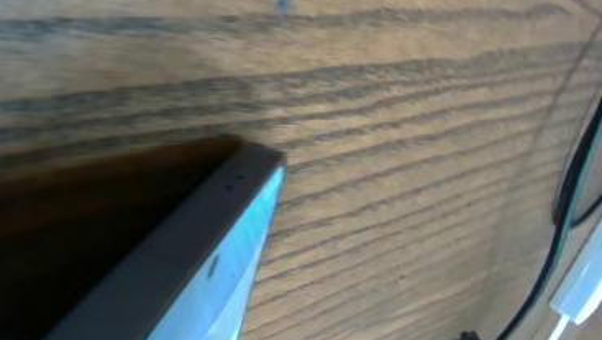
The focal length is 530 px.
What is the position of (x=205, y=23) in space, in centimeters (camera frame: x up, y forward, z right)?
(2.3, 8.4, -1.5)

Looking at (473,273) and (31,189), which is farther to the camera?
(473,273)

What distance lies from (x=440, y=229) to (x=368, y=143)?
77mm

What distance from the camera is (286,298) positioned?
14.3 cm

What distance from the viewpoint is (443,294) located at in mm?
242

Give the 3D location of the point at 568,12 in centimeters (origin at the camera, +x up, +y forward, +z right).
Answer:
(5.2, 18.4, 8.8)

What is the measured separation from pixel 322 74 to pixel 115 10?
48 millimetres

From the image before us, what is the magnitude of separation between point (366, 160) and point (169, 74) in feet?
0.220

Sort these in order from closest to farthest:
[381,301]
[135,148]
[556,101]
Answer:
1. [135,148]
2. [381,301]
3. [556,101]

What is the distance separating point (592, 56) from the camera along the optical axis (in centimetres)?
22.3

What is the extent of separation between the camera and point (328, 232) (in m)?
0.142

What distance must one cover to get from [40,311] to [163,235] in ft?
0.089

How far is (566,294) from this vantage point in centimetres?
45.0

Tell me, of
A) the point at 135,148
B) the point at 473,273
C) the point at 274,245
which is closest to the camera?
the point at 135,148

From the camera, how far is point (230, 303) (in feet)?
0.320

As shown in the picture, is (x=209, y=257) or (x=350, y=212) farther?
(x=350, y=212)

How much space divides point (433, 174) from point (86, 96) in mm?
122

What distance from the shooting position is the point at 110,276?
0.075m

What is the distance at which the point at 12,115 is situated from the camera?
0.225ft

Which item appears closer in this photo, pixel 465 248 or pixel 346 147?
pixel 346 147

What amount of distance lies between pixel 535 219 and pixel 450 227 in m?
0.108

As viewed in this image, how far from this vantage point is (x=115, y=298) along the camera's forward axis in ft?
0.231

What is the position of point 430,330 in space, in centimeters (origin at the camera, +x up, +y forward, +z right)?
(-7.6, 25.6, 6.1)
